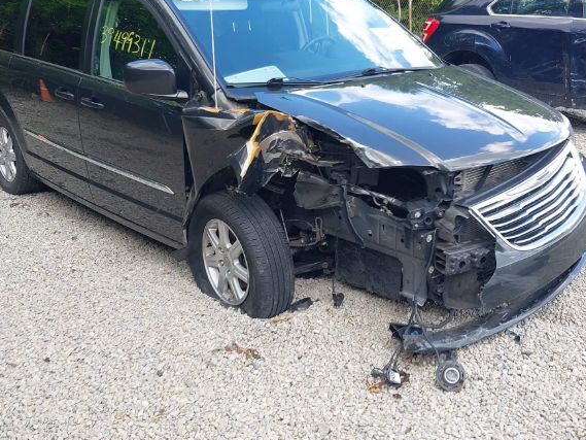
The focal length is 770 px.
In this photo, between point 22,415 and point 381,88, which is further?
point 381,88

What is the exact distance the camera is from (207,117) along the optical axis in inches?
161

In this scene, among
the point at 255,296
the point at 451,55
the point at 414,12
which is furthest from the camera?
the point at 414,12

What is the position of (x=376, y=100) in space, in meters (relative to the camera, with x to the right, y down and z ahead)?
(0.45, -0.64, 4.09)

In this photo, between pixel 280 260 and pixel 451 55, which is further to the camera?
pixel 451 55

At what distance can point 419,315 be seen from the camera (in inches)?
160

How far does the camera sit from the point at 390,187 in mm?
3760

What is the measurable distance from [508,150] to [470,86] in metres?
1.01

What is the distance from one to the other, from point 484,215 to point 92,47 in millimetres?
2911

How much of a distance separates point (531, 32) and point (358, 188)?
578 centimetres

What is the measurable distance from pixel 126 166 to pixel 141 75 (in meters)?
0.96

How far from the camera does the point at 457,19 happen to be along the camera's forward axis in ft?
30.5

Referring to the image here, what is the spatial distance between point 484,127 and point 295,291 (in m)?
1.49

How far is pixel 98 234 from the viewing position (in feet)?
19.0

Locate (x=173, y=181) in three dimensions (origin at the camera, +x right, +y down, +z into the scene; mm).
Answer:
(-700, -224, 4477)

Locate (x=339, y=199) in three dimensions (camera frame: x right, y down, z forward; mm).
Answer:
(231, -103, 3822)

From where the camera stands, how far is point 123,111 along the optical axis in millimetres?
4748

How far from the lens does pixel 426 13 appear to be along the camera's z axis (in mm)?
16252

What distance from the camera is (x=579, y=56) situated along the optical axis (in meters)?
8.31

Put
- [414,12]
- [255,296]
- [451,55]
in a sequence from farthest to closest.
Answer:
[414,12] > [451,55] > [255,296]

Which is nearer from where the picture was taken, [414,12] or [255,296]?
[255,296]

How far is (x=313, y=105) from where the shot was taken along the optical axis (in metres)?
3.95

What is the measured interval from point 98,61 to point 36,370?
2.14 metres
